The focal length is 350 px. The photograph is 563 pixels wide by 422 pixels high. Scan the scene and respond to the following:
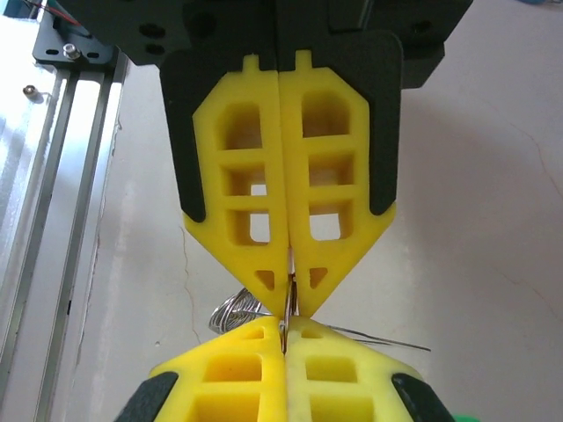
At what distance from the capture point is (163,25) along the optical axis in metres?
0.088

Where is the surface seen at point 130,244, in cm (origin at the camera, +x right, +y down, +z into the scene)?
(-11.6, 2.6, 26.7)

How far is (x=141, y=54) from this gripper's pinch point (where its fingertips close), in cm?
9.0

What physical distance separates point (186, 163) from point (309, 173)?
1.20 inches

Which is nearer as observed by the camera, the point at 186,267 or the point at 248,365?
the point at 248,365

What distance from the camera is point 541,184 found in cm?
33.4

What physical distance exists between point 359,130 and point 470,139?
319 millimetres

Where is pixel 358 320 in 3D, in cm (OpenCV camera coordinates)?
(6.1, 8.5, 26.9)

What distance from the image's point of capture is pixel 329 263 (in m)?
0.086

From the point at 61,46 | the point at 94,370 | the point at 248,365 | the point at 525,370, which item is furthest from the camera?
the point at 61,46

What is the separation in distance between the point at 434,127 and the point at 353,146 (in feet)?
0.998

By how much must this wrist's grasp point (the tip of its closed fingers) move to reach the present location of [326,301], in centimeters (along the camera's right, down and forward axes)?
(3.6, 3.7, 17.8)

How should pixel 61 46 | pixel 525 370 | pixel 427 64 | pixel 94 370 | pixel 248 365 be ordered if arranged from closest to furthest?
1. pixel 248 365
2. pixel 427 64
3. pixel 94 370
4. pixel 525 370
5. pixel 61 46

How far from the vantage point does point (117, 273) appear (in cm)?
25.8

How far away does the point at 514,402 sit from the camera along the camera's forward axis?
0.857 ft

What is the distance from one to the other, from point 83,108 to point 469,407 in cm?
39.8

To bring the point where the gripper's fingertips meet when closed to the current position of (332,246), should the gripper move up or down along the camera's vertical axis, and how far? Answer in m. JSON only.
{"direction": "up", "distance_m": 0.025}

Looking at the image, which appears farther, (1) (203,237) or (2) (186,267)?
(2) (186,267)

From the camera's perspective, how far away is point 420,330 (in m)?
0.272

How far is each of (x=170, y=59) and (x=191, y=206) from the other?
0.034 metres

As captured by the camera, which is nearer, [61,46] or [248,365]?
[248,365]

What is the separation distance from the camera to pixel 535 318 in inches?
11.27

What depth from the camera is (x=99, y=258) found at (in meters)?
0.261

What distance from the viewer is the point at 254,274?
88 mm

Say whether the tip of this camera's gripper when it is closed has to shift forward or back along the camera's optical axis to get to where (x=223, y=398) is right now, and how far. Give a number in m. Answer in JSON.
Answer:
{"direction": "back", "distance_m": 0.035}

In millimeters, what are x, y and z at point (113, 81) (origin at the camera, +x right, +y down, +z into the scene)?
(-154, -120, 316)
